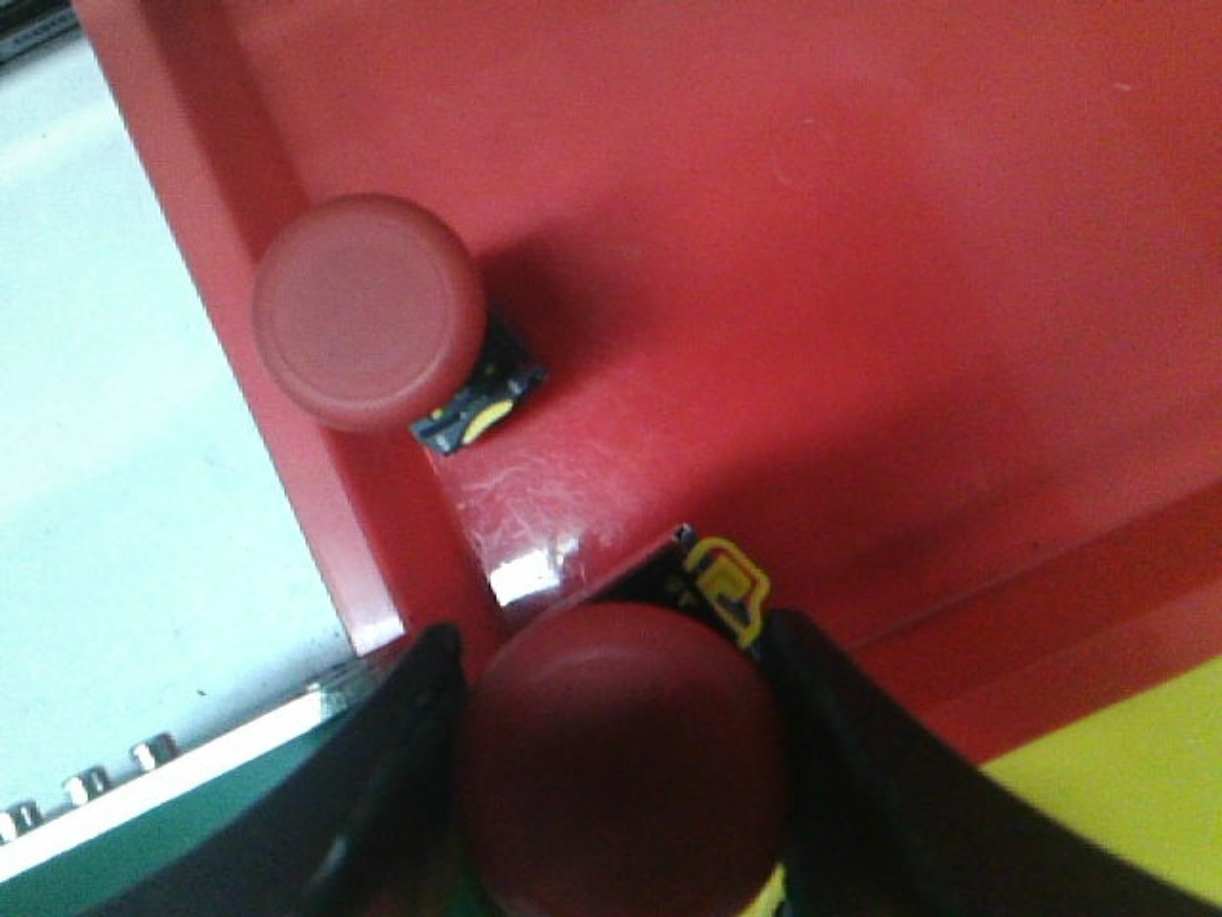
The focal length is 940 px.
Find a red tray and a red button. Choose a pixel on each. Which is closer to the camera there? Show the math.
Red tray: at (860, 276), depth ≈ 22.4 cm
Red button: at (371, 316), depth ≈ 15.5 cm
Depths: 15.5 < 22.4
Closer to the camera: red button
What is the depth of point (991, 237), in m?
0.222
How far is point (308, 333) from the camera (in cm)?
15.6
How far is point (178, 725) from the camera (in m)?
0.231
